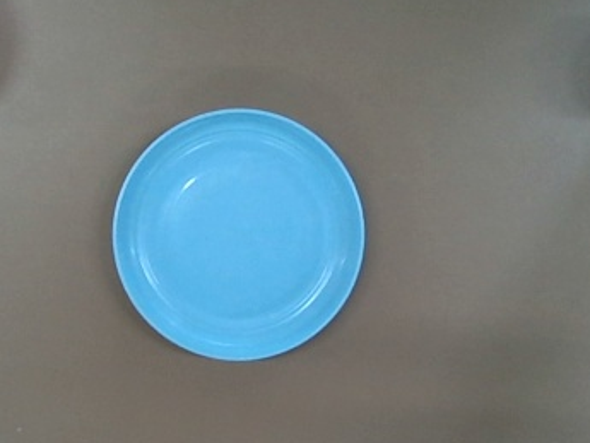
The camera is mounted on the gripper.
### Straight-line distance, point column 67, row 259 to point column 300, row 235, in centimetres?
19.3

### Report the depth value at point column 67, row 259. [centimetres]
53.5

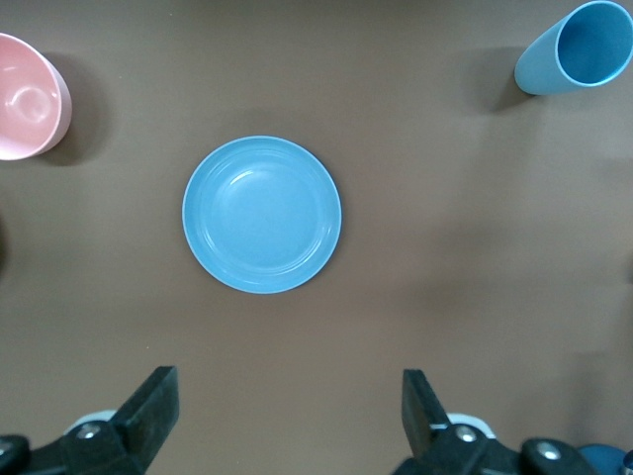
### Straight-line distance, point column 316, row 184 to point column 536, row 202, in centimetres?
29.3

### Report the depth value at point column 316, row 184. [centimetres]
48.9

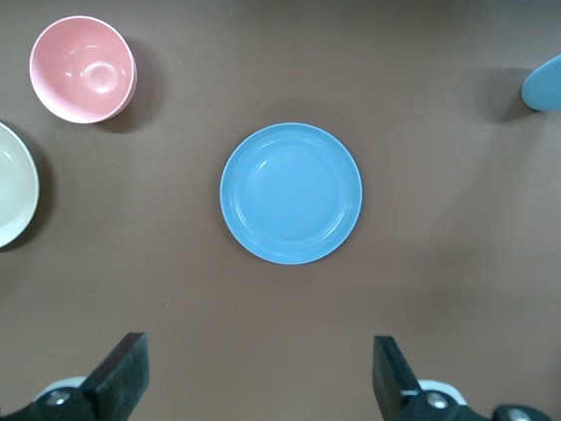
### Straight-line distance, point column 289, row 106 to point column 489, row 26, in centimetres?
30.4

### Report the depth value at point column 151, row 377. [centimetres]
59.8

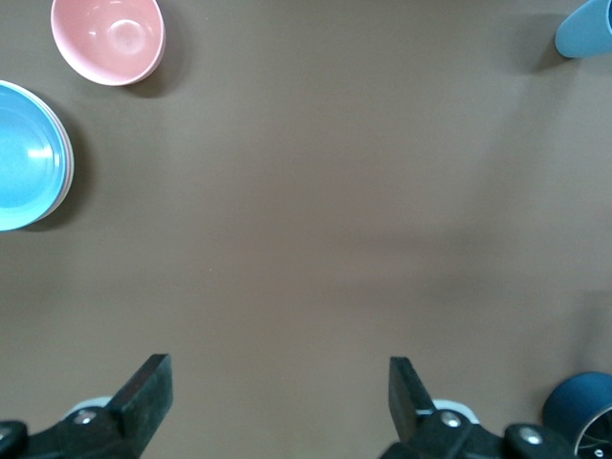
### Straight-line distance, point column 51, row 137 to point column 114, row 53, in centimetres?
14.8

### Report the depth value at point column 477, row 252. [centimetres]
58.3

